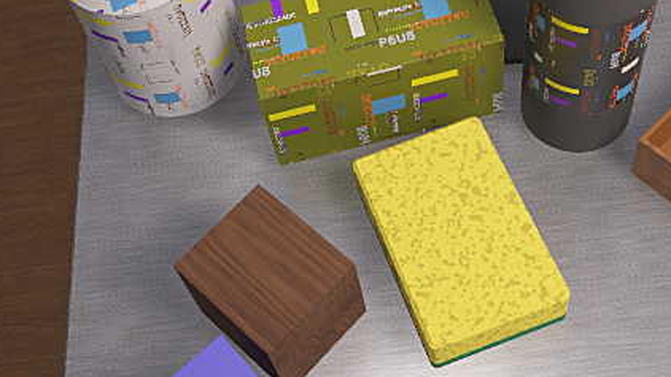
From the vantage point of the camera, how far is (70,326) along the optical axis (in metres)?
0.537

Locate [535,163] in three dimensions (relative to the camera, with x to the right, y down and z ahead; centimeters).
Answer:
(10.8, -1.4, 55.0)

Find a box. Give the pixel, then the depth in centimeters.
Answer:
[376, 58], 51.0 centimeters

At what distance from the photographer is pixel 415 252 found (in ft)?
1.640

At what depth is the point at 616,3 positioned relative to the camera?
17.16 inches

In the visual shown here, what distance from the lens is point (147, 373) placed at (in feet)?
1.705

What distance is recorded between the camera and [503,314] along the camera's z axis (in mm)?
480

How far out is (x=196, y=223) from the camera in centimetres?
55.7

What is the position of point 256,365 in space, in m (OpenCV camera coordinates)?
(-0.040, 0.088, 0.515)

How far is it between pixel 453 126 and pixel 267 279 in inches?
5.27

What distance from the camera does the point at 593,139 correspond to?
21.17 inches

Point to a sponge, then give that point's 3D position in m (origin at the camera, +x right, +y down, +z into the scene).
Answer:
(460, 242), at (0.061, 0.026, 0.499)

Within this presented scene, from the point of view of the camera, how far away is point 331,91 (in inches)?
20.21
